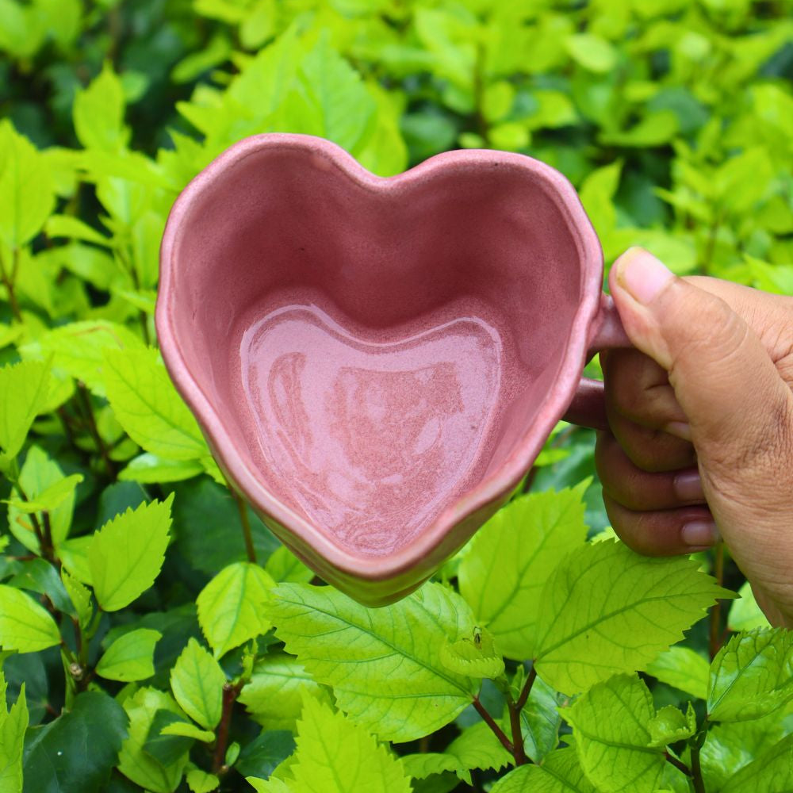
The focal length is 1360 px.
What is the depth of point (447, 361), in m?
0.359
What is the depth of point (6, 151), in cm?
43.4
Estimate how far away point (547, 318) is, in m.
0.334
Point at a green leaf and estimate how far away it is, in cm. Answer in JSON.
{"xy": [378, 653], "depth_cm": 34.5}
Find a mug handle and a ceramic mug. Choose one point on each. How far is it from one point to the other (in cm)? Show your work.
Mug handle: pixel (589, 387), depth ~ 33.8 cm
Ceramic mug: pixel (378, 343), depth ~ 36.4 cm
Difference across the image ~ 5.4 cm
Depth difference = 36.4 - 33.8 = 2.6 cm
Straight-line distance = sqrt(difference across the image**2 + depth difference**2) = sqrt(5.4**2 + 2.6**2) = 6.0 cm
